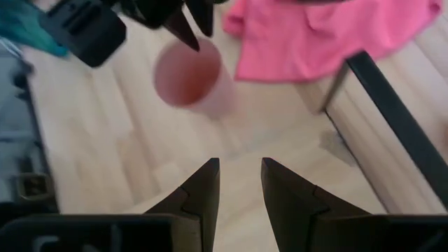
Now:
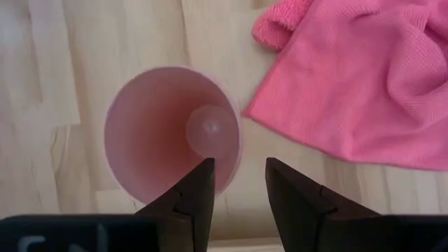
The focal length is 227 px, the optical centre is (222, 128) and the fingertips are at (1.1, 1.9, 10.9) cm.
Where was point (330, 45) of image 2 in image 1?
[269, 18]
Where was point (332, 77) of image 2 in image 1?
[279, 34]
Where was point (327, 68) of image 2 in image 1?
[274, 31]
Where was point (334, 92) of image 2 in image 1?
[284, 42]
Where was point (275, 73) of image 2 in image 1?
[245, 46]
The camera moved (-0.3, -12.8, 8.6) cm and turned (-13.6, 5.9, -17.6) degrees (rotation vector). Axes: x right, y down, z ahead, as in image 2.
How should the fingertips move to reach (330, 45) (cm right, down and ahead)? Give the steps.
Same point in image 1: (269, 18)
Lens distortion: small
With the camera's turn undone = (269, 18) rotated by (13.6, -5.9, 17.6) degrees = (294, -34)
Shift in y = -34 − 45 = -79 px
Pixels from centre = -34 − 128 = -162 px
Depth = (focal length × move down − pixels from centre × move ahead) / shift = (227 × (-12.8) − (-162) × 8.6) / (-79) = (-2905.6 − (-1393.2)) / (-79) = -1512.4 / (-79) = 19.1 cm
Right of the camera = (x − centre x) × depth / focal length = (330 − 222) × 19.1 / 227 = 9.1 cm
Down from the camera = (y − centre y) × depth / focal length = (45 − 128) × 19.1 / 227 = -7.0 cm
From the fingertips = (right, down, depth) − fingertips = (9.1, -7.0, 19.1) − (1.1, 1.9, 10.9) = (8.0, -8.9, 8.2) cm
Between the fingers? no
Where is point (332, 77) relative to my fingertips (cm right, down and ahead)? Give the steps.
Same point in image 1: (279, 34)
Lens distortion: small
With the camera's turn undone = (279, 34) rotated by (13.6, -5.9, 17.6) degrees = (297, -11)
Shift in y = -11 − 77 = -88 px
Pixels from centre = -11 − 128 = -139 px
Depth = (focal length × move down − pixels from centre × move ahead) / shift = (227 × (-12.8) − (-139) × 8.6) / (-88) = (-2905.6 − (-1195.4)) / (-88) = -1710.2 / (-88) = 19.4 cm
Right of the camera = (x − centre x) × depth / focal length = (332 − 222) × 19.4 / 227 = 9.4 cm
Down from the camera = (y − centre y) × depth / focal length = (77 − 128) × 19.4 / 227 = -4.4 cm
From the fingertips = (right, down, depth) − fingertips = (9.4, -4.4, 19.4) − (1.1, 1.9, 10.9) = (8.3, -6.3, 8.5) cm
Between the fingers? no
